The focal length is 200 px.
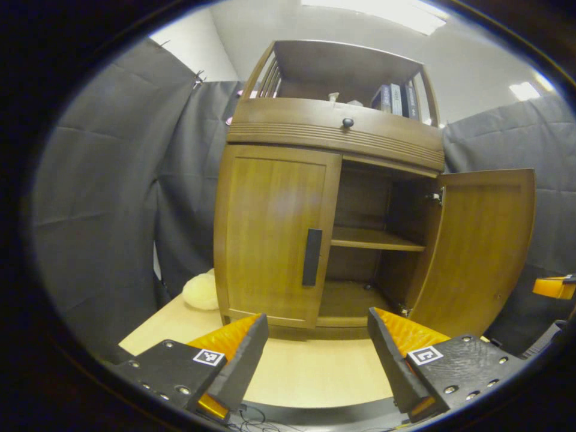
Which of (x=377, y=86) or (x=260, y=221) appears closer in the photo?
(x=260, y=221)

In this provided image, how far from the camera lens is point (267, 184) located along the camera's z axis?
17.73 inches

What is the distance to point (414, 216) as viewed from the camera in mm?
541

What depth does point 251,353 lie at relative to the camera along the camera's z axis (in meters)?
0.097

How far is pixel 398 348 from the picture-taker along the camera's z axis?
7.2cm

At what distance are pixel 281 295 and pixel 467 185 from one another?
57.9 cm

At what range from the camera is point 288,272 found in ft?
1.548

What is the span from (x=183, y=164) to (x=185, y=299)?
30.89 inches

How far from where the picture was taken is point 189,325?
494 mm

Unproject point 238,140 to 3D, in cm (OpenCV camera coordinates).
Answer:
(-13.1, -21.7, 44.3)

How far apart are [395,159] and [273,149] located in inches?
12.27

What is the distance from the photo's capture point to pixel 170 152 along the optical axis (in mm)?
918

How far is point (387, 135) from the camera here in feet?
1.351

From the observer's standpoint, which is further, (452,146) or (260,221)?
(452,146)

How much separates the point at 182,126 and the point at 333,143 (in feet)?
3.308

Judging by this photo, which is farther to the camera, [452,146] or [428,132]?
[452,146]

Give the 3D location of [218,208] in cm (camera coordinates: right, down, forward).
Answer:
(-17.8, -2.2, 46.4)

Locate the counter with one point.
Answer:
[304, 372]
